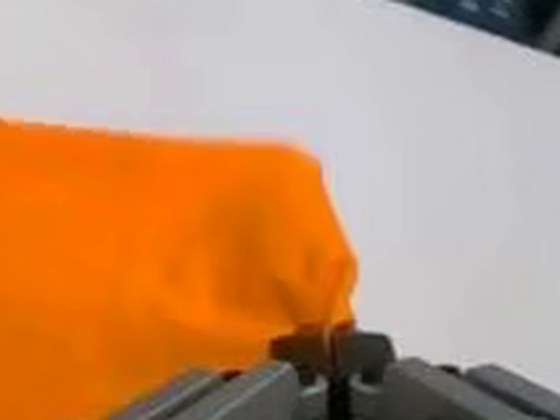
Input: What depth would a depth sensor at the camera report for pixel (471, 40)? In meters, please. Answer in JSON.
Output: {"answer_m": 0.656}
Input: Depth of pixel (558, 54) from the viewer? In meters, please. Answer in JSON.
Output: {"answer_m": 2.084}
Input: Need the farther of pixel (482, 236) and pixel (262, 6) from the camera. Answer in JSON.
Output: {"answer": "pixel (262, 6)"}
Input: Please report the distance between the lens and pixel (484, 320). In meters, please. Answer in JSON.
Output: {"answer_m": 0.447}
Input: Report the depth value at pixel (262, 72). In meters, please. Answer in JSON.
Output: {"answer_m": 0.527}
Input: Find the distance between pixel (558, 54) and pixel (471, 40). In meters, please. Answer in JSON.
Output: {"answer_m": 1.543}
